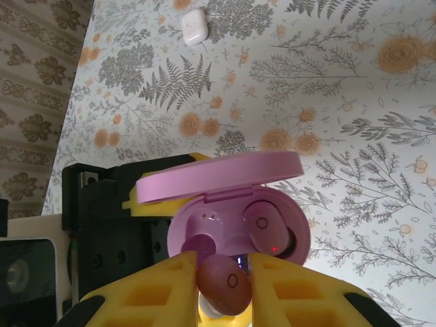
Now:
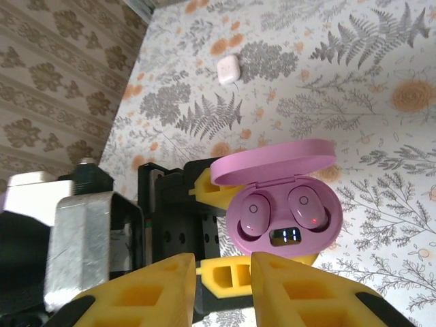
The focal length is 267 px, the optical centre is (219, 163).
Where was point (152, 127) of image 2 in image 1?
[113, 96]
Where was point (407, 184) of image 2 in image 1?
[390, 155]
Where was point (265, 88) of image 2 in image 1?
[236, 48]
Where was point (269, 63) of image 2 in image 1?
[240, 18]
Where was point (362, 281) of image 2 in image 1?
[341, 259]
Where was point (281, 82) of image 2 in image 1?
[254, 41]
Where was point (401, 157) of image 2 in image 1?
[386, 125]
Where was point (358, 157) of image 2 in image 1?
[339, 127]
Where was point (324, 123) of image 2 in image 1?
[302, 88]
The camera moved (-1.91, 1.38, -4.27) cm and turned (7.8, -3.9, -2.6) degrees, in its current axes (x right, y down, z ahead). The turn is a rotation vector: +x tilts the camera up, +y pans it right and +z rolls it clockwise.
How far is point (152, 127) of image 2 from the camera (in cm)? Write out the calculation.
In image 1: (113, 96)
Lens distortion: small
Without the rotation = (113, 96) rotated by (-7.8, 3.9, 2.6) degrees = (138, 131)
Parallax in x = 138 − 152 = -14 px
Pixels from centre = 138 − 219 = -81 px
Depth = (focal length × move right − pixels from centre × move ahead) / parallax = (267 × (-1.91) − (-81) × (-4.27)) / (-14) = (-509.97 − 345.87) / (-14) = -855.84 / (-14) = 61.1 cm
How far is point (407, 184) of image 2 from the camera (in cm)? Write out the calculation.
In image 1: (390, 155)
Lens distortion: small
Without the rotation = (390, 155) rotated by (-7.8, 3.9, 2.6) degrees = (418, 201)
Parallax in y = 201 − 184 = 17 px
Pixels from centre = 201 − 163 = 38 px
Depth = (focal length × move down − pixels from centre × move ahead) / parallax = (267 × 1.38 − 38 × (-4.27)) / 17 = (368.46 − (-162.26)) / 17 = 530.72 / 17 = 31.2 cm
